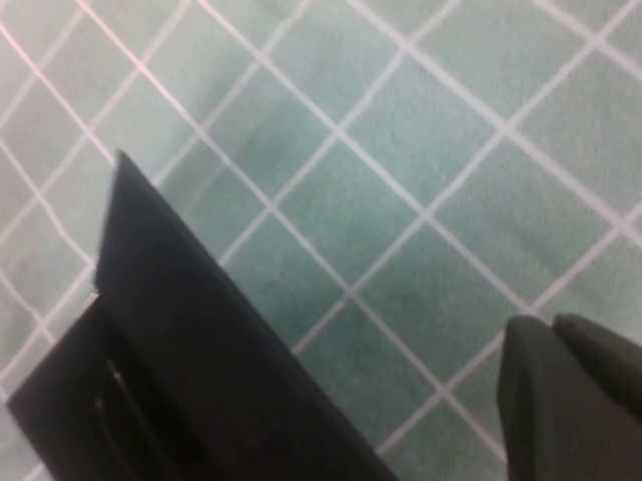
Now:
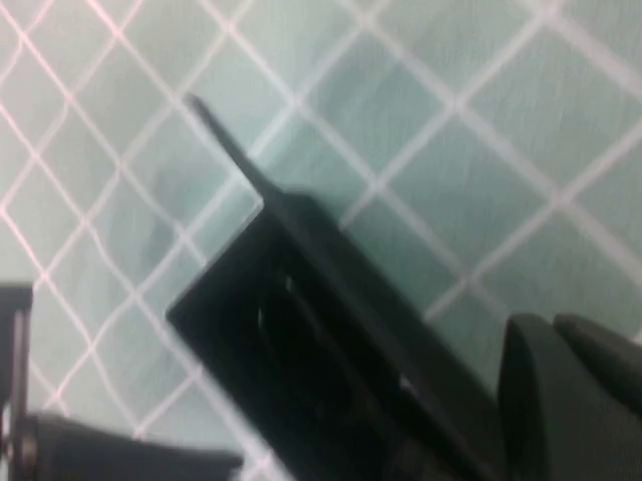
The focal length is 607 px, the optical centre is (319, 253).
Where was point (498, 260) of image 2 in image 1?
[306, 338]
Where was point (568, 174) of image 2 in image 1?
[358, 266]
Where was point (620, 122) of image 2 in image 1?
[394, 223]
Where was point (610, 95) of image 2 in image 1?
[386, 201]
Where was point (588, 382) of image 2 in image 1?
on the gripper
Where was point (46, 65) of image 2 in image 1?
out of view
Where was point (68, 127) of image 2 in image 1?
out of view
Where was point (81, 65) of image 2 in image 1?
out of view
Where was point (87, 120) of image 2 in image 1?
out of view
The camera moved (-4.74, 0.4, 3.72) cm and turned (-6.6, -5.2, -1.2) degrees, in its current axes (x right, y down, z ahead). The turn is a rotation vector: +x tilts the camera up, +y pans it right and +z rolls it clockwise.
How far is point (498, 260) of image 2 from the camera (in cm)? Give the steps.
Same point in image 1: (306, 338)
Lens distortion: small
Corrected for the turn = (306, 338) rotated by (6.6, 5.2, 1.2) degrees = (360, 268)
Disparity in x = 360 - 498 = -138 px
Pixels from centre = 360 - 319 = 41 px
Depth = (focal length · move right - pixels from centre · move ahead) / disparity = (607 · (-4.74) - 41 · 3.72) / (-138) = (-2877.18 - 152.52) / (-138) = -3029.7 / (-138) = 22.0 cm
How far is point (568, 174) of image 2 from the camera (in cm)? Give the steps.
Same point in image 1: (358, 266)
Lens distortion: small
Corrected for the turn = (358, 266) rotated by (6.6, 5.2, 1.2) degrees = (415, 197)
Disparity in x = 415 - 568 = -153 px
Pixels from centre = 415 - 319 = 96 px
Depth = (focal length · move right - pixels from centre · move ahead) / disparity = (607 · (-4.74) - 96 · 3.72) / (-153) = (-2877.18 - 357.12) / (-153) = -3234.3 / (-153) = 21.1 cm
